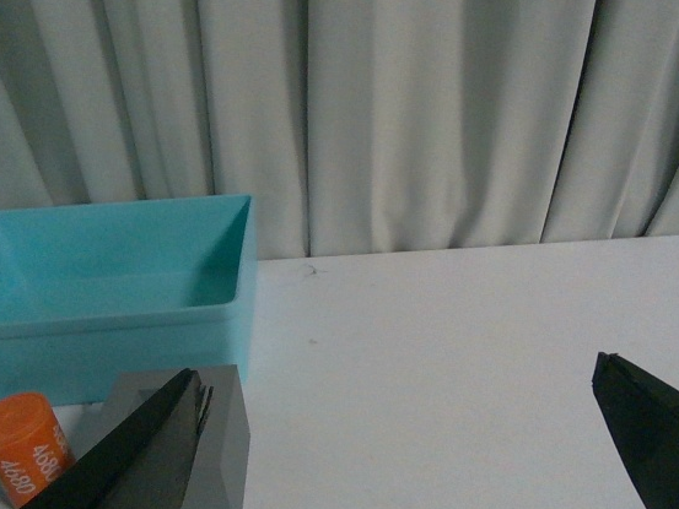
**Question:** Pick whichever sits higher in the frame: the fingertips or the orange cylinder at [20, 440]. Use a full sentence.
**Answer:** The fingertips are higher in the frame.

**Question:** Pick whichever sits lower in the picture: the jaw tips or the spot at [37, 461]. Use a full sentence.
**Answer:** In the picture, the spot at [37, 461] appears lower than the jaw tips.

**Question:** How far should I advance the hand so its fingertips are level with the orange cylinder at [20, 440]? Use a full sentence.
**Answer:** In the pointing direction, the distance still to close between the jaws and the orange cylinder at [20, 440] is 13.5 cm.

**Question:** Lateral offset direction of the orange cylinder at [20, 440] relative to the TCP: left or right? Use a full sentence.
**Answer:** To grasp the orange cylinder at [20, 440], the jaws have to slide left.

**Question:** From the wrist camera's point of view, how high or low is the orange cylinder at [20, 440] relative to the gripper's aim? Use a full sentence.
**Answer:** The TCP, moving up or down in the tool frame to center on the orange cylinder at [20, 440], needs to go 18.5 cm down.

